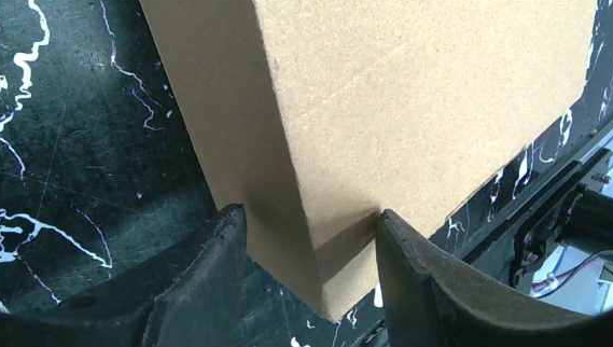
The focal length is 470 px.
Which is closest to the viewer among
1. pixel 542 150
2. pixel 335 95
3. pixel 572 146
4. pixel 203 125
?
pixel 335 95

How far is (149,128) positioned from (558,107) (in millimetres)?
186

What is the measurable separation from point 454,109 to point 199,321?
0.353 ft

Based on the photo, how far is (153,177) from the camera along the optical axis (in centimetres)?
16.0

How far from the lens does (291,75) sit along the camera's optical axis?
10.5cm

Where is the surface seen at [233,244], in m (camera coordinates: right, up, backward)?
(-0.019, -0.019, -0.124)

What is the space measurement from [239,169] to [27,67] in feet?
0.207

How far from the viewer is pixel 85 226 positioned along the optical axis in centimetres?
15.0

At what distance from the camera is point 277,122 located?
0.110 m

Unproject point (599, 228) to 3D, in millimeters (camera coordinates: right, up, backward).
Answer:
(284, -54, -443)

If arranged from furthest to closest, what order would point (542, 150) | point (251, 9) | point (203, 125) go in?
point (542, 150)
point (203, 125)
point (251, 9)

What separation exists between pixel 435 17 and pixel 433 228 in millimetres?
79

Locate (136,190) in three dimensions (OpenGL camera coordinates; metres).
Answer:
(-0.057, -0.006, -0.157)

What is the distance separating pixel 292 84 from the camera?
0.107 m

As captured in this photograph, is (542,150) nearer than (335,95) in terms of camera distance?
No

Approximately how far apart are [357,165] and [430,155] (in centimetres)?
3.6

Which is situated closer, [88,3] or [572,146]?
[88,3]

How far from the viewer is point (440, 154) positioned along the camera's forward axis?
6.24 inches

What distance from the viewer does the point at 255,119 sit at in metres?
0.117

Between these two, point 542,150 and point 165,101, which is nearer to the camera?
point 165,101

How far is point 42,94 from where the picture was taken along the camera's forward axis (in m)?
0.129

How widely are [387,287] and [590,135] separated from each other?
451 mm

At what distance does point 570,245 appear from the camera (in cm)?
47.5
